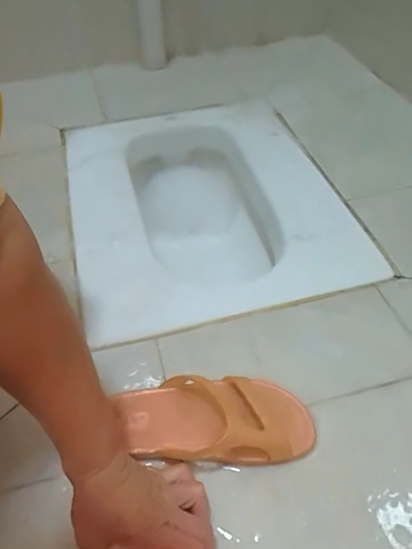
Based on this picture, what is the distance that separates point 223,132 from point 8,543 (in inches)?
28.91

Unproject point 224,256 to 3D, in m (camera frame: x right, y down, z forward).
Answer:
(0.034, -0.034, 0.795)

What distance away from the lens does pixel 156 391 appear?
47.0 cm

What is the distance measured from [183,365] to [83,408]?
185 mm

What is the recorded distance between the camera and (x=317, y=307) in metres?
0.554

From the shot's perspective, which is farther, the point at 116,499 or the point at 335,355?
the point at 335,355

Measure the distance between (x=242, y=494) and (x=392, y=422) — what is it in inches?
7.16

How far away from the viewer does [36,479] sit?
0.439m

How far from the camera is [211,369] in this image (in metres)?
0.511

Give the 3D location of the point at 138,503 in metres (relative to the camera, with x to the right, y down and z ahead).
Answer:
(-0.057, 0.191, 0.357)

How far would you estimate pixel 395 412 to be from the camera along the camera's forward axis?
0.473 metres

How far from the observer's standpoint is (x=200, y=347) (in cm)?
52.6

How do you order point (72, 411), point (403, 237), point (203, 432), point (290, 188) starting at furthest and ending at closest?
point (403, 237) > point (290, 188) > point (203, 432) > point (72, 411)

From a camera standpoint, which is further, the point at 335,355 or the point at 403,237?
the point at 403,237

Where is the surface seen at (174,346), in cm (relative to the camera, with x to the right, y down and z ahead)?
(-3.8, 8.8, 52.3)

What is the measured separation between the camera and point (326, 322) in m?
0.540

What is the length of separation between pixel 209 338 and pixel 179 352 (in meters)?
0.042

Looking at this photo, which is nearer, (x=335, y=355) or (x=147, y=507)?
(x=147, y=507)

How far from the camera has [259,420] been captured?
1.396 feet

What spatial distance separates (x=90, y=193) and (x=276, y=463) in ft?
1.674

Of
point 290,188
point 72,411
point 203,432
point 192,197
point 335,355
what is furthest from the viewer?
point 192,197

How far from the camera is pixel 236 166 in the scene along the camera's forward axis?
2.628ft

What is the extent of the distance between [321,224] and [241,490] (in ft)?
1.354
